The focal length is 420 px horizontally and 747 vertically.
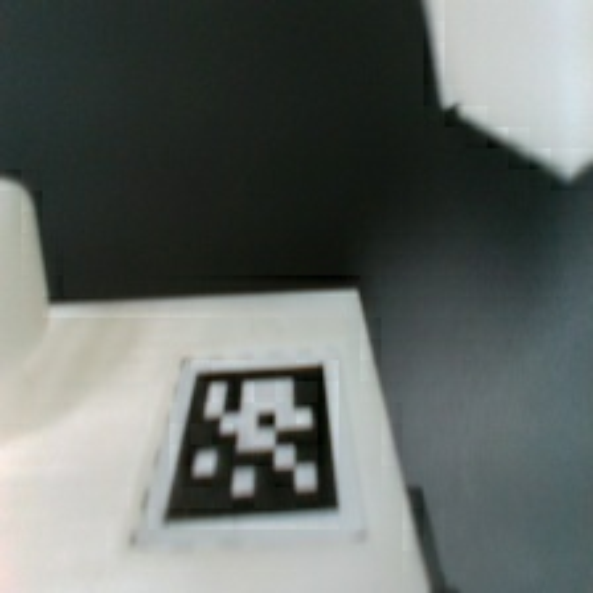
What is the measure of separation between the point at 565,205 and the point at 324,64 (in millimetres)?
53

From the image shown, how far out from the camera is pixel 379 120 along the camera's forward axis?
85mm

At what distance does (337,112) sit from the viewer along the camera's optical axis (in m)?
0.08

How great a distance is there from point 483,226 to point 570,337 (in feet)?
0.09

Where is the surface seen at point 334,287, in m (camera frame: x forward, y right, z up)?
(0.092, 0.008, 0.001)

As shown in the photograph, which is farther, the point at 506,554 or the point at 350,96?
the point at 506,554

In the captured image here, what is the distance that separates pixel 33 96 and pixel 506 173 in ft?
0.32

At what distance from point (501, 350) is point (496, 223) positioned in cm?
1.7

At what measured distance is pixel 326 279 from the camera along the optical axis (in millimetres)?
91

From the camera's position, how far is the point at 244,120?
0.278ft

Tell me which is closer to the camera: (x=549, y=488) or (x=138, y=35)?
(x=138, y=35)

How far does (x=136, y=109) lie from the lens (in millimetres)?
85

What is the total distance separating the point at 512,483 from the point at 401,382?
0.105 ft

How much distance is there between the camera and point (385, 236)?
0.09 meters

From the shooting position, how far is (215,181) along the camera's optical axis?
0.286 ft

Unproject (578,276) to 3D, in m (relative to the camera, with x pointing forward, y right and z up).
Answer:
(0.091, 0.060, 0.002)

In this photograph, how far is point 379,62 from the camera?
0.270 ft

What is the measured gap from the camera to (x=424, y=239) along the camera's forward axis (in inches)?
3.53

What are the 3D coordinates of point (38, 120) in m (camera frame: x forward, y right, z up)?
(0.085, -0.053, 0.020)
